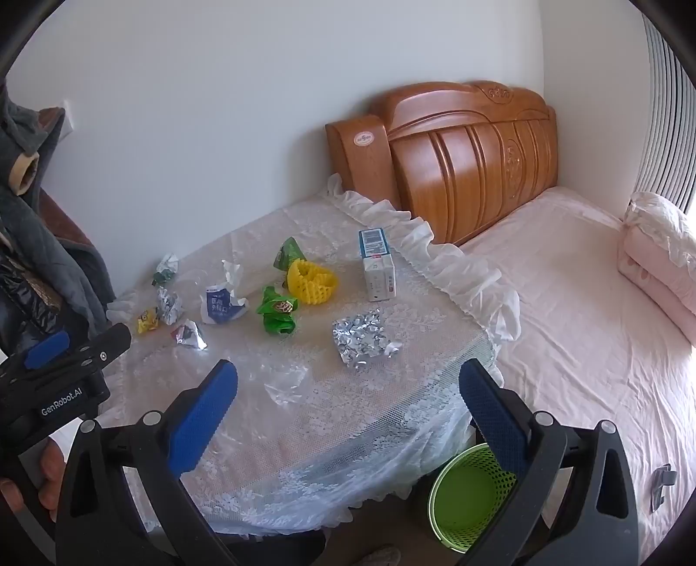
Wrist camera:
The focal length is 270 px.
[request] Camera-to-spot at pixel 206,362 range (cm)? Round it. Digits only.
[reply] 37
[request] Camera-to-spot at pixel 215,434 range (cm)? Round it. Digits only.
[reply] 29
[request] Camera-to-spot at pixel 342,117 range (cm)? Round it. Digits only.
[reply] 64
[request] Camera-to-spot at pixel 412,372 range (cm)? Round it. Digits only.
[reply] 32
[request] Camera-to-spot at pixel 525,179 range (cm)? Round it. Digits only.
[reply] 97
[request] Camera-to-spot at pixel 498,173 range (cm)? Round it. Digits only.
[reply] 85
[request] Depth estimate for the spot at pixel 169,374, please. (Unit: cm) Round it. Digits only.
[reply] 36
